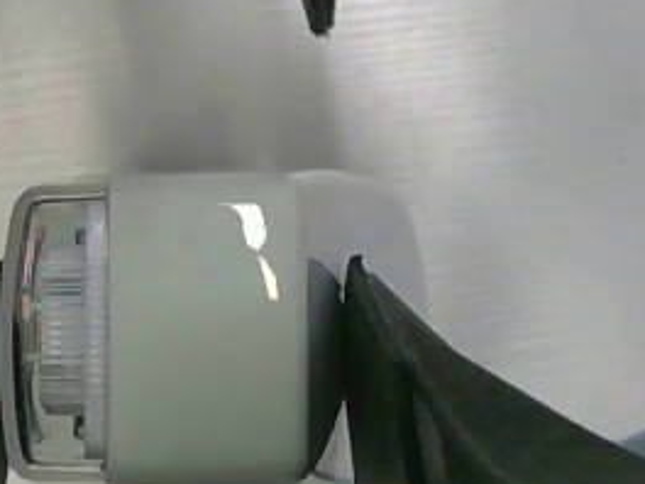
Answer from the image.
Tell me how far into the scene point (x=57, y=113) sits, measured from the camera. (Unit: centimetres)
Maybe 32.4 centimetres.

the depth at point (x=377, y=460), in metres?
About 0.126 metres.

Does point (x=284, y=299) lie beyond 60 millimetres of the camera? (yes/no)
Yes.

